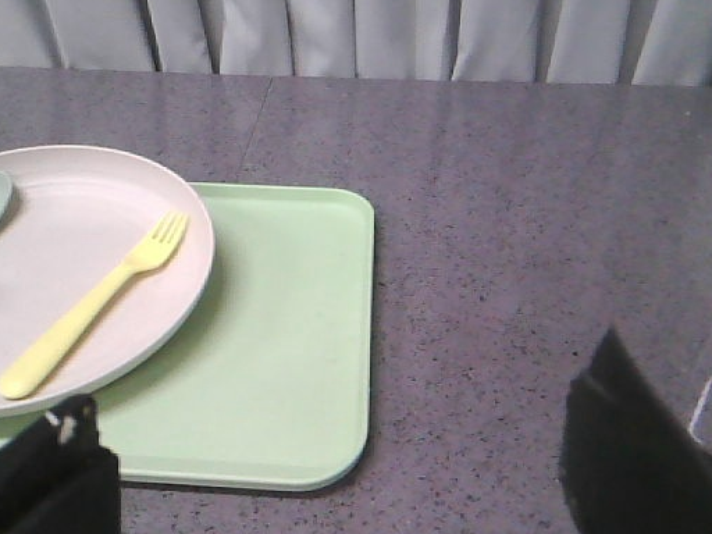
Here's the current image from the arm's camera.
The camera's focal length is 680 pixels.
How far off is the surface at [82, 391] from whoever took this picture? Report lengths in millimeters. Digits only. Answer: 365
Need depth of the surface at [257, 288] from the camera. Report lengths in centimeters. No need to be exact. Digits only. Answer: 45
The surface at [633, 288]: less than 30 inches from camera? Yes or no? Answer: yes
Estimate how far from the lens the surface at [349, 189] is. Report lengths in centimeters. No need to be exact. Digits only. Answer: 55
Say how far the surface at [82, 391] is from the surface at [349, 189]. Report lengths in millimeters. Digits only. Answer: 269
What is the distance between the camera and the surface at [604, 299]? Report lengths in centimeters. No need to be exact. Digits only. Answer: 45
